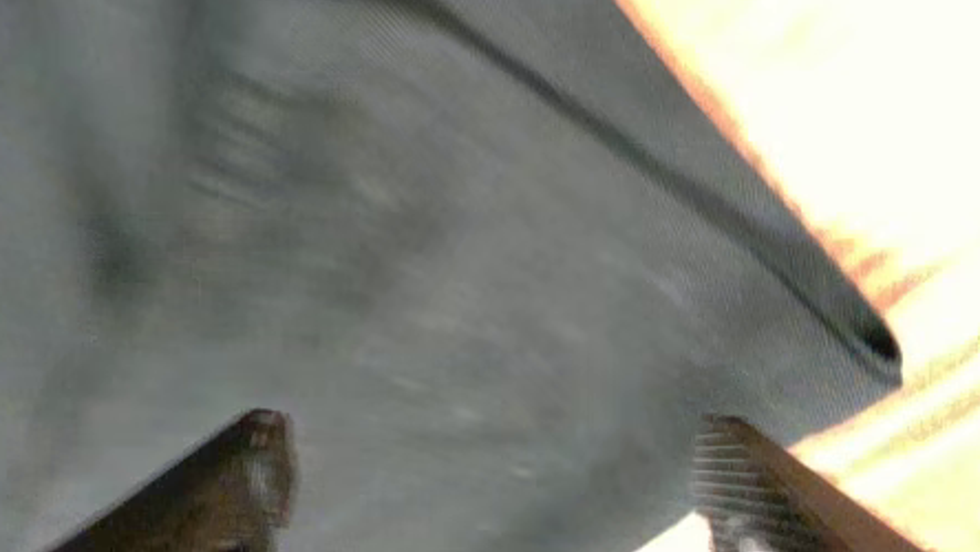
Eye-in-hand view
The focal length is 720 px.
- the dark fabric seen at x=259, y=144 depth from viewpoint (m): 0.158
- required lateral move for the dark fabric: left
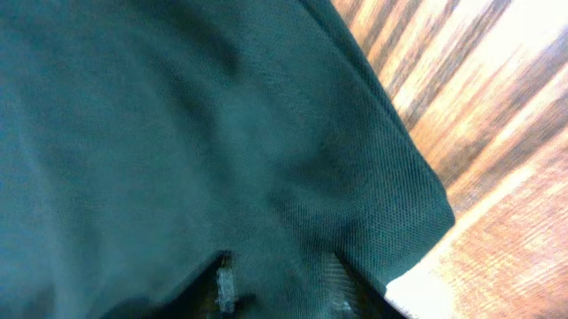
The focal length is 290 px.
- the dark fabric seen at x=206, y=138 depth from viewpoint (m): 0.103
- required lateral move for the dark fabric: left
